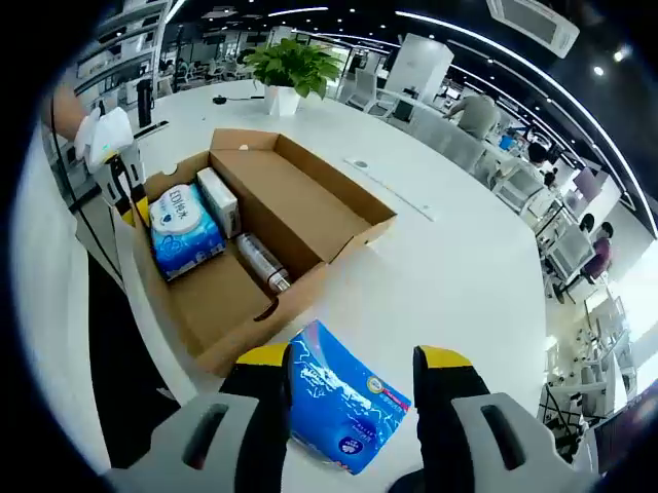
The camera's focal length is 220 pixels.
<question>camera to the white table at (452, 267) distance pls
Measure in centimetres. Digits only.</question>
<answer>40.1</answer>
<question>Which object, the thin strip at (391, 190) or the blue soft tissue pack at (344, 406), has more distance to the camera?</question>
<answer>thin strip</answer>
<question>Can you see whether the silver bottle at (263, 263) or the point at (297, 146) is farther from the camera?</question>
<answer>point at (297, 146)</answer>
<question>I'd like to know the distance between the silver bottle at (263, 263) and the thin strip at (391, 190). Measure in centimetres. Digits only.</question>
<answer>38.0</answer>
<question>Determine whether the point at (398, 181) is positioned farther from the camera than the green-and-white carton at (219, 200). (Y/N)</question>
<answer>Y</answer>
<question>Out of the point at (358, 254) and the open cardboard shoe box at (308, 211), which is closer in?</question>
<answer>open cardboard shoe box at (308, 211)</answer>
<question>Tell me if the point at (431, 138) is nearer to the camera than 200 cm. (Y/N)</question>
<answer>Y</answer>
